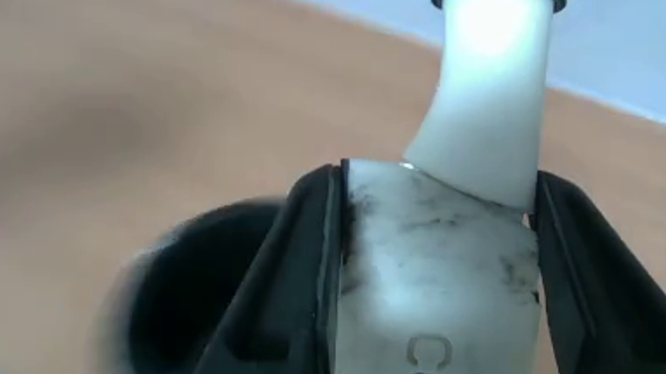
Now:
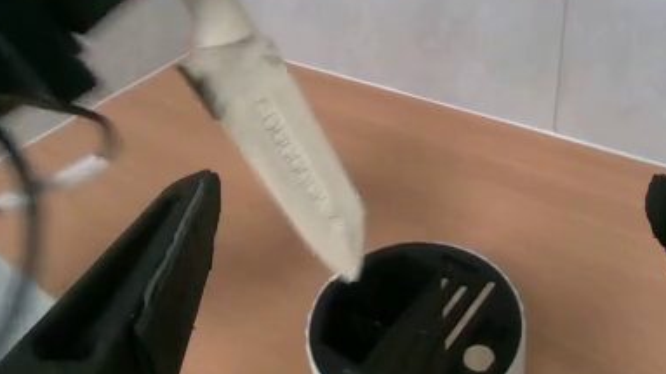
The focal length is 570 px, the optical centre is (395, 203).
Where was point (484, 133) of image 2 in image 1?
[397, 56]
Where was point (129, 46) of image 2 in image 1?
out of view
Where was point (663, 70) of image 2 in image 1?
out of view
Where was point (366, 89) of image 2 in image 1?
out of view
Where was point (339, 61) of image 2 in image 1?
out of view
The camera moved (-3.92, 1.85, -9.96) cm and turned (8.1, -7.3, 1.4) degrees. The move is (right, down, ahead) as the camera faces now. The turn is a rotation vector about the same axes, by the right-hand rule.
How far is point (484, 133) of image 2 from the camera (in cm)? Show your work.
Same point in image 1: (397, 56)
Lens distortion: small
Corrected for the turn = (397, 56) rotated by (-8.1, 7.3, -1.4) degrees = (467, 138)
Disparity in x = 467 - 484 = -17 px
Pixels from centre = 467 - 395 = 72 px
Depth = (focal length × move right - pixels from centre × move ahead) / disparity = (570 × (-3.92) - 72 × (-9.96)) / (-17) = (-2234.4 - (-717.12)) / (-17) = -1517.28 / (-17) = 89.3 cm
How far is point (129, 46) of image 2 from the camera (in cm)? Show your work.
Same point in image 1: out of view, so can't triangulate
Depth ≈ 106.6 cm
